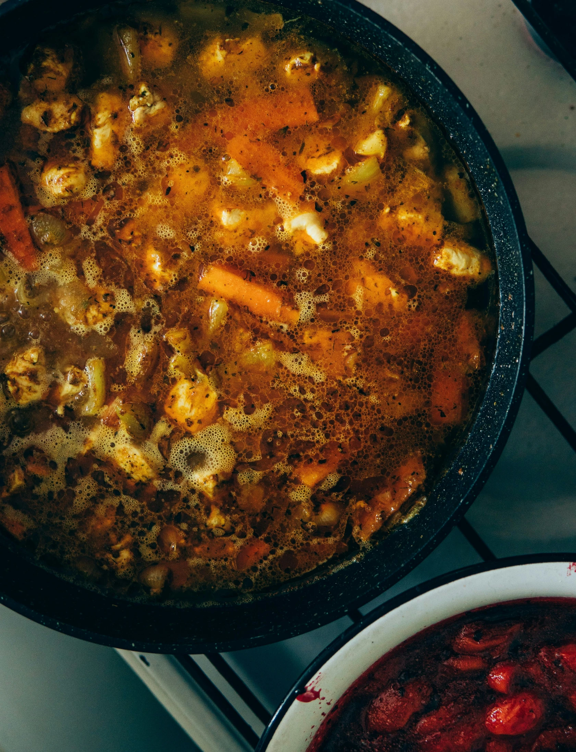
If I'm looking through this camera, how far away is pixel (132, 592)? 18.0 inches
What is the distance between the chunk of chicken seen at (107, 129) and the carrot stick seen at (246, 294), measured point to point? 4.2 inches
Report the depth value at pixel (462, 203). 17.4 inches
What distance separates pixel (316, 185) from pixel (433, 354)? 4.1 inches
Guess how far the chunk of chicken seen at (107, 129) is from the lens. 17.1 inches
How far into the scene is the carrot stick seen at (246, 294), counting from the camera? 17.3 inches
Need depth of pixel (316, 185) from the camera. 17.2 inches
